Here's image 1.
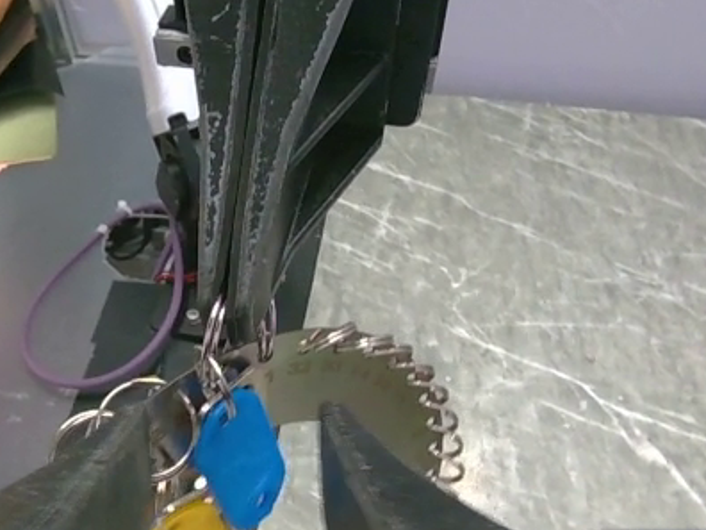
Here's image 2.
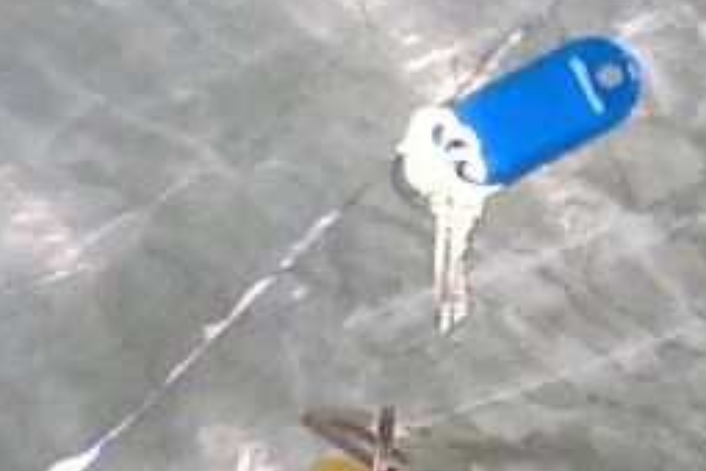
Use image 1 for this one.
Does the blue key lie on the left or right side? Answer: Left.
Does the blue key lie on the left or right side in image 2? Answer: Right.
